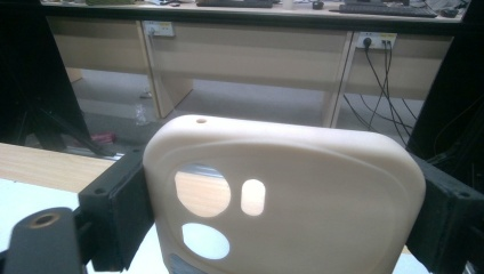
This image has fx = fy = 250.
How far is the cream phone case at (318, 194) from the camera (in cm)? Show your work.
Actual size ~ 8.1 cm
Opposite edges: (150, 194), (424, 194)
Size in pixels = 424 - 150 = 274 px
Distance = focal length * actual size / size in pixels = 250 * 8.1 / 274 = 7.4 cm
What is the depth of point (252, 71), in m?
1.51
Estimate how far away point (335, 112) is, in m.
1.54
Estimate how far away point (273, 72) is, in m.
1.48
